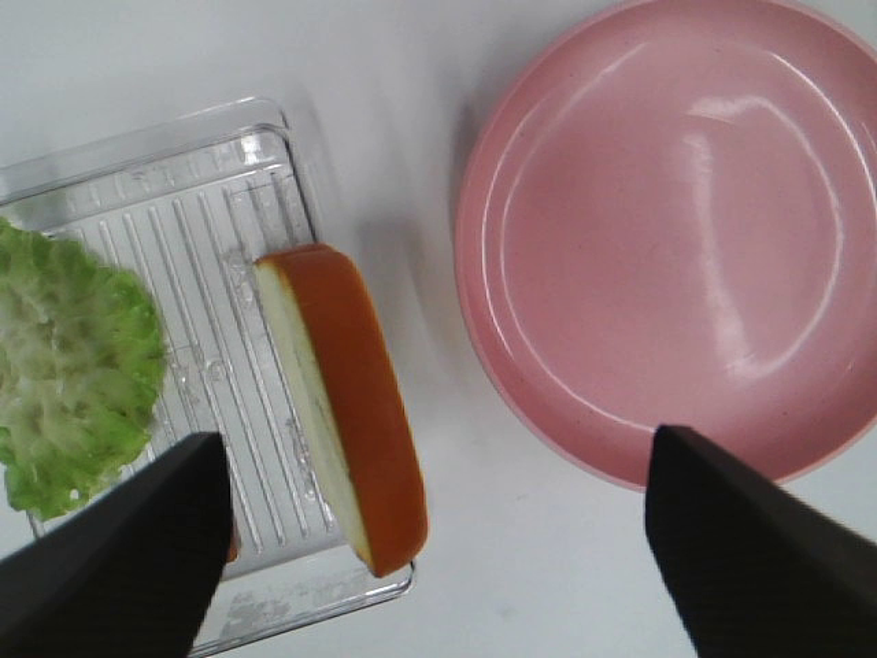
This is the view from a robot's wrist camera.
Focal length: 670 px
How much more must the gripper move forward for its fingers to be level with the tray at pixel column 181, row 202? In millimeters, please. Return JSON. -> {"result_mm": 194}
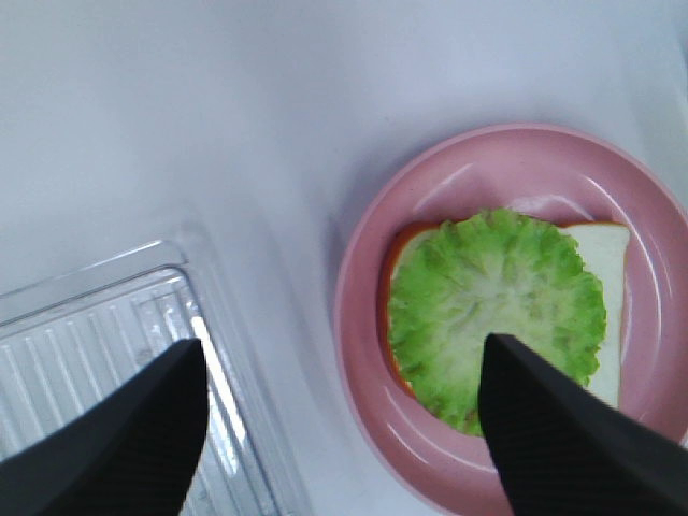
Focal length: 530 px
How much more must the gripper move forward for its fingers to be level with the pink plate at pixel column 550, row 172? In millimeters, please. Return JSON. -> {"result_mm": 184}
